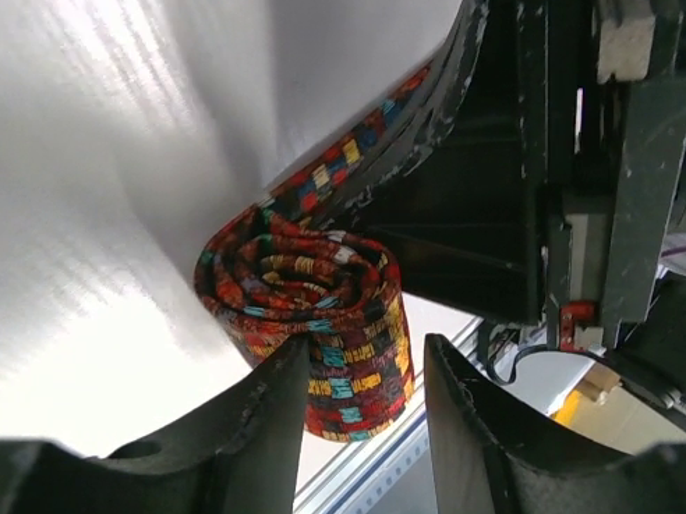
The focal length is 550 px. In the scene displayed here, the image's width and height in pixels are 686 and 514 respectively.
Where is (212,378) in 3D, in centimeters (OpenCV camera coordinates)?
(-5.0, 4.6, 20.8)

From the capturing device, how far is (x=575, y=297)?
0.134 meters

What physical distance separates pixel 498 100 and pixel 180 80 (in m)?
0.077

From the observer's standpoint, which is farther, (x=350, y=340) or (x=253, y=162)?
(x=253, y=162)

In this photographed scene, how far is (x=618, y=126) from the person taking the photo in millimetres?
98

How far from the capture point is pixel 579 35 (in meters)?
0.096

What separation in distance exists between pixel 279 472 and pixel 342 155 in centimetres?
11.3

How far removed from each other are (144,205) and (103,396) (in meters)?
0.068

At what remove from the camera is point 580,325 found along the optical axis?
13.7 cm

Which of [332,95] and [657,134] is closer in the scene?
[657,134]

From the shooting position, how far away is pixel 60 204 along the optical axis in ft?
0.436

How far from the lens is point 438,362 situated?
116 mm

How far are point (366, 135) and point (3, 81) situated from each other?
0.106 m

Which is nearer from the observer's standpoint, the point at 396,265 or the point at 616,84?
the point at 616,84

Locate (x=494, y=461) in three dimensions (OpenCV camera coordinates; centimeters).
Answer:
(1.9, 2.5, 6.5)

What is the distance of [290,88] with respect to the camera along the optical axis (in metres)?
0.162

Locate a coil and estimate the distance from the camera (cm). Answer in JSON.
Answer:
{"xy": [317, 308], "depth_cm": 14.2}

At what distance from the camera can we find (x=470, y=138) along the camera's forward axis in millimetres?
129
